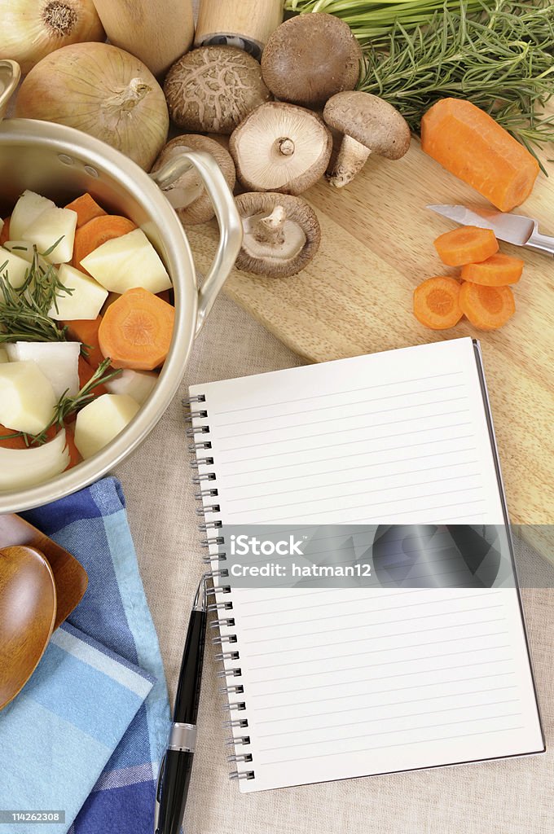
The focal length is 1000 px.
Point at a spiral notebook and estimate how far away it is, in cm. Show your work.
Location: (362, 638)
Edge pixels: (340, 362), (386, 772)
Size in pixels = sqrt((386 - 340)**2 + (772 - 362)**2) = 413 px
Real size ~ 21.2 cm
Depth = focal length * real size / size in pixels = 1000 * 21.2 / 413 = 51.3 cm
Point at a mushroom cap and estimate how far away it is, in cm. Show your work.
Location: (213, 89)
Edge pixels: (167, 102), (261, 76)
Size in pixels = sqrt((261 - 167)**2 + (102 - 76)**2) = 98 px
Real size ~ 5.0 cm
Depth = focal length * real size / size in pixels = 1000 * 5.0 / 98 = 51.0 cm
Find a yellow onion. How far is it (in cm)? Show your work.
Location: (98, 98)
Edge pixels: (32, 70), (167, 127)
Size in pixels = sqrt((167 - 32)**2 + (127 - 70)**2) = 147 px
Real size ~ 7.1 cm
Depth = focal length * real size / size in pixels = 1000 * 7.1 / 147 = 48.3 cm
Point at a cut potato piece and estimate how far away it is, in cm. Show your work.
Location: (128, 265)
Edge pixels: (83, 257), (166, 271)
Size in pixels = sqrt((166 - 83)**2 + (271 - 257)**2) = 84 px
Real size ~ 4.0 cm
Depth = focal length * real size / size in pixels = 1000 * 4.0 / 84 = 47.6 cm
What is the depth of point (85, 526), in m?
0.52
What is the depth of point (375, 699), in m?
0.51
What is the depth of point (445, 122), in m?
0.52
